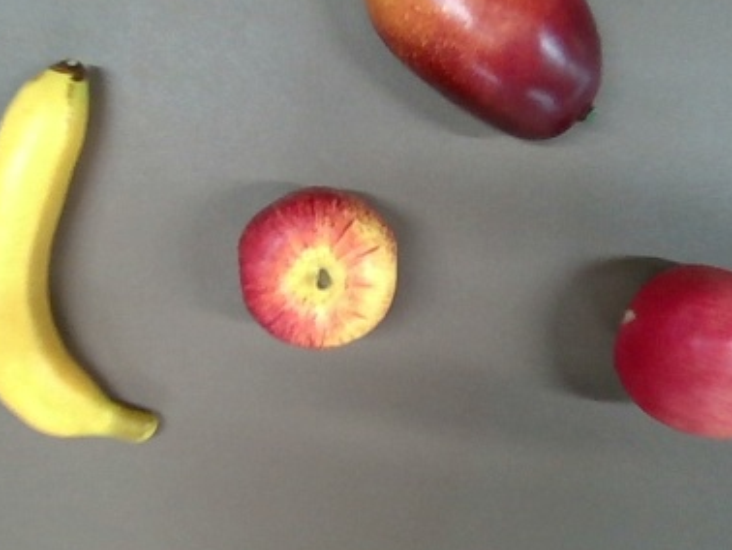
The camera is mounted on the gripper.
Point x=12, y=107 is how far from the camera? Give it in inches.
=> approximately 13.1 in
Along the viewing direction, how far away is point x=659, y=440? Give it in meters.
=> approximately 0.405 m
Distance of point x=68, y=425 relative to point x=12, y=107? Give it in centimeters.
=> approximately 15.8 cm
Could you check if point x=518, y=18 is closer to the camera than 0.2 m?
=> no
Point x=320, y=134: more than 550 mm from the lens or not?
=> no
